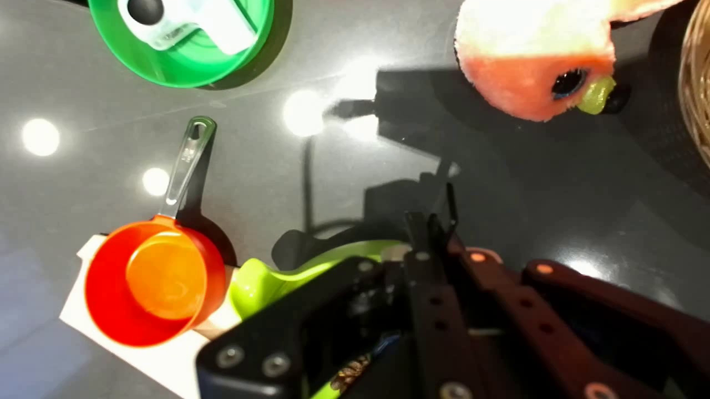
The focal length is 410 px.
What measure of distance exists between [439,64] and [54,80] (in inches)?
11.95

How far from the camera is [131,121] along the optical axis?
326mm

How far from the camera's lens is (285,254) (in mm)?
335

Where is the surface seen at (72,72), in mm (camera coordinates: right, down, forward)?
(-225, -101, 324)

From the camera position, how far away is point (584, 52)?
211mm

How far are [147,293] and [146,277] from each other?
0.044 feet

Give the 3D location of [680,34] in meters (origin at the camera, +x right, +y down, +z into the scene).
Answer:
(0.209, -0.106, 0.263)

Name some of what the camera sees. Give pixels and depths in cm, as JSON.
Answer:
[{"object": "red measuring cup", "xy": [152, 285], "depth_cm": 34.1}]

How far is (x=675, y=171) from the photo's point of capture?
28.0 cm

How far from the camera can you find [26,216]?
1.181 ft

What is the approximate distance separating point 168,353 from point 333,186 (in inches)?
8.58

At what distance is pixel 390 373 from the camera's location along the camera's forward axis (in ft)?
0.275

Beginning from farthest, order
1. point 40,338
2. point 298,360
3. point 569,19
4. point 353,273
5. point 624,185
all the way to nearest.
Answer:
point 40,338 → point 624,185 → point 569,19 → point 353,273 → point 298,360

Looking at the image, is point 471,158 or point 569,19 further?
point 471,158

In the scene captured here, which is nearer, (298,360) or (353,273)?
(298,360)

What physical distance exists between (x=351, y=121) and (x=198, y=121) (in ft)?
0.387

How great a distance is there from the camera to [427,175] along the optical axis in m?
0.304

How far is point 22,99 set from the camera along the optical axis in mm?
335
